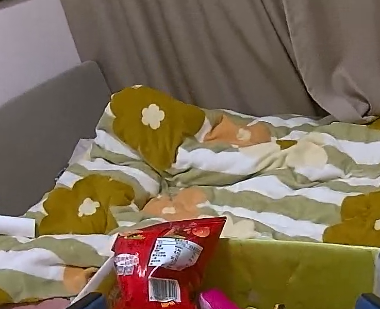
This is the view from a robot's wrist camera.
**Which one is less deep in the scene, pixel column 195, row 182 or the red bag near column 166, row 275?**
Going with the red bag near column 166, row 275.

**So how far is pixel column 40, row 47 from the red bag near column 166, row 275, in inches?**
Straight line: 56.9 inches.

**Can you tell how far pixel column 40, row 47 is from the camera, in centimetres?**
Depth: 148.1 centimetres.

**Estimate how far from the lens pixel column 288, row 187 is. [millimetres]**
About 935 millimetres.

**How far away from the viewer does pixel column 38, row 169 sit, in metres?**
Approximately 1.281 metres.

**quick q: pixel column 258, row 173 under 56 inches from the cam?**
Yes

